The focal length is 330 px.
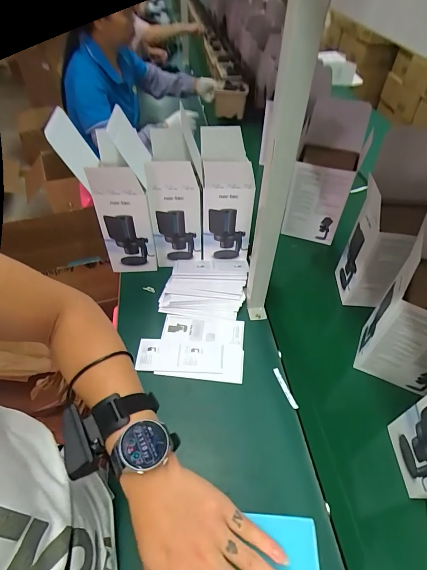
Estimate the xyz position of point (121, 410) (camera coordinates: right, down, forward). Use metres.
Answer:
(-0.094, 0.128, 0.337)

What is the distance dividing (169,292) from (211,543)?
0.545m

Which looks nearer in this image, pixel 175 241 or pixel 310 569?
pixel 310 569

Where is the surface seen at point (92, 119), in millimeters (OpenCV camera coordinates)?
(-373, -511, 1014)

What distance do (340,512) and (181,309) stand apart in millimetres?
549

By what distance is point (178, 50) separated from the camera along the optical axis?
195.6 cm

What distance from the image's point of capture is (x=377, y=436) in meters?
0.706

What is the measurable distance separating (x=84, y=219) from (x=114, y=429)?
112.9 centimetres

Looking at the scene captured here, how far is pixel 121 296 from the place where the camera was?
2.676 feet

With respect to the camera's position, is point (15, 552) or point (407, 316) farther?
point (407, 316)

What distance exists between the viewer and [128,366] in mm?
384

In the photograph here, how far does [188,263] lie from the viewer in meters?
0.835

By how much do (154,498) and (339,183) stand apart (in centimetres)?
76.2

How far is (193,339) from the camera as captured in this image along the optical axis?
0.718m

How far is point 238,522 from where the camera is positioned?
0.979ft

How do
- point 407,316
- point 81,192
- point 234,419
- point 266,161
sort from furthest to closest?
point 81,192 → point 266,161 → point 234,419 → point 407,316

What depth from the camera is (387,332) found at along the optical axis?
579 mm

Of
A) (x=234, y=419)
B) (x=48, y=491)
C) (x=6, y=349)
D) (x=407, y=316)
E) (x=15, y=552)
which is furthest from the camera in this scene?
(x=6, y=349)

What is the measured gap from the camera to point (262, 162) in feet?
3.925

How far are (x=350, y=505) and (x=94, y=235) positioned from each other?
117.8cm

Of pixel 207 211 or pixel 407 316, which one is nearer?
pixel 407 316

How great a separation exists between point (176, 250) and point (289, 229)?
1.158 feet

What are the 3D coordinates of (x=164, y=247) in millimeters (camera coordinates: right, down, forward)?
(-122, -93, 816)
